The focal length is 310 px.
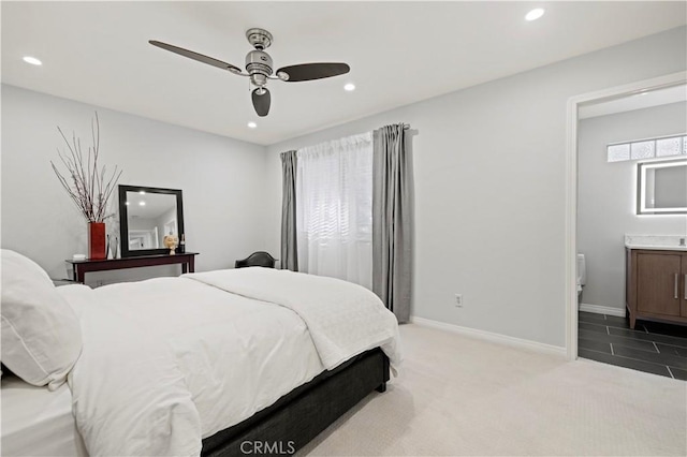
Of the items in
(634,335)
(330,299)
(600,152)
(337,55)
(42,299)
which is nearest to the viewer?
(42,299)

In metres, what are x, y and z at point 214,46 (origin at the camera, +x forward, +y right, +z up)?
(2.47, -1.03, 1.45)

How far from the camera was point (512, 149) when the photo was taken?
2988 mm

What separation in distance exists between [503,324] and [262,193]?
4.17 m

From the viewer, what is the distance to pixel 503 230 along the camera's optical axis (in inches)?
120

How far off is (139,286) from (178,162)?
8.54ft

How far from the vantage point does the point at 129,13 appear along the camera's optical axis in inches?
81.6

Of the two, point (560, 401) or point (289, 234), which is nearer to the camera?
point (560, 401)

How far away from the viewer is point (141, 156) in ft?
13.1

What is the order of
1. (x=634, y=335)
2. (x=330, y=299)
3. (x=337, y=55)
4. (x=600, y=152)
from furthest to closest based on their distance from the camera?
(x=600, y=152) → (x=634, y=335) → (x=337, y=55) → (x=330, y=299)

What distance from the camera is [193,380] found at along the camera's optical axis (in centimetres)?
116

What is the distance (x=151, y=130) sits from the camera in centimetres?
408

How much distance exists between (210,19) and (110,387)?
228 cm

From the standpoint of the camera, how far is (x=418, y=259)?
11.9ft

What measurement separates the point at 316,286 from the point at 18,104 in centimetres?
363

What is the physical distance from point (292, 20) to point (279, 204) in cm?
342

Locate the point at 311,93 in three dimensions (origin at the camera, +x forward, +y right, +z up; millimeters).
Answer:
(3381, -345, 1468)

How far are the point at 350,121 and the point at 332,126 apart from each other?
1.08ft

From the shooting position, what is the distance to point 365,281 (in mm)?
4066

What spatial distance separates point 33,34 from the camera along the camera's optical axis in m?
2.27

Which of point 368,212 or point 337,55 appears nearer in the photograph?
point 337,55

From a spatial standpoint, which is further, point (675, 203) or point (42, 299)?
point (675, 203)

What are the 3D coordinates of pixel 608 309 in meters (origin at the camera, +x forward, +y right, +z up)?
(3.99, 3.41, -1.04)
